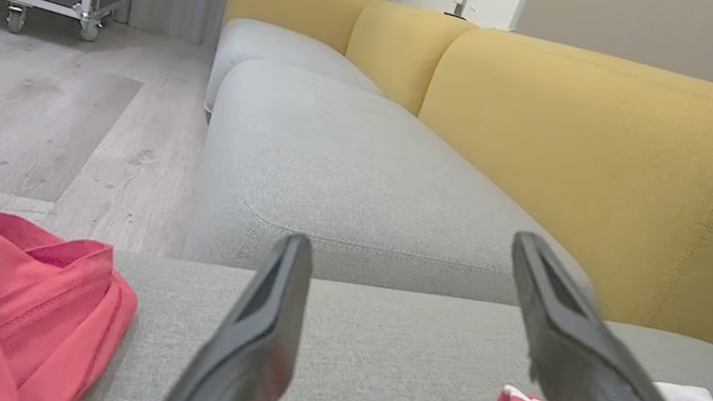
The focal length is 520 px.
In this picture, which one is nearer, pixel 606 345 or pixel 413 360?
pixel 606 345

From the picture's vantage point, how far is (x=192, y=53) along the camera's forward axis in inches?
118.43

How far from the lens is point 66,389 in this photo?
0.213 metres

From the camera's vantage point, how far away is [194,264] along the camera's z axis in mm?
388

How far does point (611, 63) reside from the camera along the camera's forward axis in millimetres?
992

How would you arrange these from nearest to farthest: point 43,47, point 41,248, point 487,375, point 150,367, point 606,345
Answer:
point 606,345
point 150,367
point 41,248
point 487,375
point 43,47

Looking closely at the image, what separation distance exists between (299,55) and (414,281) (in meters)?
1.384

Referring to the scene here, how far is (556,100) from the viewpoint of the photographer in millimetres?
1022

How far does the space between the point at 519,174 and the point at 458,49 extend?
0.595m

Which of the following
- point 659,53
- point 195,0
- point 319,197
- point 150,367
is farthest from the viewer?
point 195,0

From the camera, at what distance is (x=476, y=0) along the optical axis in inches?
84.45

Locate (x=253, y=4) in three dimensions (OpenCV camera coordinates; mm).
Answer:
(-499, -960, 2597)

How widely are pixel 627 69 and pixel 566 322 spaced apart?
40.01 inches

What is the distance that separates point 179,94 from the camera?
2.190m

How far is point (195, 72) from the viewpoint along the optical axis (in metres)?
2.637

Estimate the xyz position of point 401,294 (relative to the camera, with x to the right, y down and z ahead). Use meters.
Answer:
(0.040, 0.082, 0.450)

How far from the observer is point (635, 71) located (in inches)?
35.94

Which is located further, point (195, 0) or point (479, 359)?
point (195, 0)

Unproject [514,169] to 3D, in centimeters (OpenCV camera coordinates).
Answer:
(34.3, -6.6, 109.4)

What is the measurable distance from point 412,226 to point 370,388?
1.237 feet

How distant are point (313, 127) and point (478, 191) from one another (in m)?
0.311

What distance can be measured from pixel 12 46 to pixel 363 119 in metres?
1.656

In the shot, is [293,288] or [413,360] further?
[413,360]
